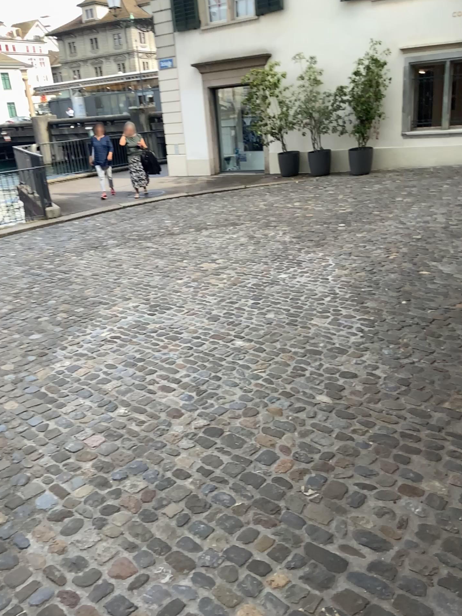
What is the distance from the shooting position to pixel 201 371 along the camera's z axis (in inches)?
132

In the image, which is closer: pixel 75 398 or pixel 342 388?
pixel 342 388

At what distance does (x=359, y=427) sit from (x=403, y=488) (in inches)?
18.2

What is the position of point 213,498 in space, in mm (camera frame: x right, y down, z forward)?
(-74, 811, 2205)

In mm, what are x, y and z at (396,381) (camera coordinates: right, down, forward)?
(949, 421, 2965)

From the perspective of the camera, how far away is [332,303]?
4.31 m

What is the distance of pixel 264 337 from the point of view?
3775 mm

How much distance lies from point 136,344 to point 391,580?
2586 mm

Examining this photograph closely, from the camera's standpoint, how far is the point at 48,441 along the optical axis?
2761 millimetres

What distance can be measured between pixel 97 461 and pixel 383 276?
129 inches

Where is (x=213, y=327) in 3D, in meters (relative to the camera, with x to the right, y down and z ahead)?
(-0.14, 0.16, 4.06)

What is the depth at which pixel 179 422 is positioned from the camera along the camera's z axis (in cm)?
280

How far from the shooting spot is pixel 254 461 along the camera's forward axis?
2406mm

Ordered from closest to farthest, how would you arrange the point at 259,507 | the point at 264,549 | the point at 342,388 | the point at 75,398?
the point at 264,549
the point at 259,507
the point at 342,388
the point at 75,398

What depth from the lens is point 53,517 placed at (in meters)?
2.19

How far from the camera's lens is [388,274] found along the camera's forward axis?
4.89 metres

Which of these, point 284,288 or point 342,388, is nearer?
point 342,388

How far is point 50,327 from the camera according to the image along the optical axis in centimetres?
447

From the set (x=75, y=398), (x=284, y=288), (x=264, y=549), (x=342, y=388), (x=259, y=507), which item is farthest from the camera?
(x=284, y=288)

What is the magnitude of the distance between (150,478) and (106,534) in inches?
14.0

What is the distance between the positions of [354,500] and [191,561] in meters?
0.69

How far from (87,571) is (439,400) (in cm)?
189
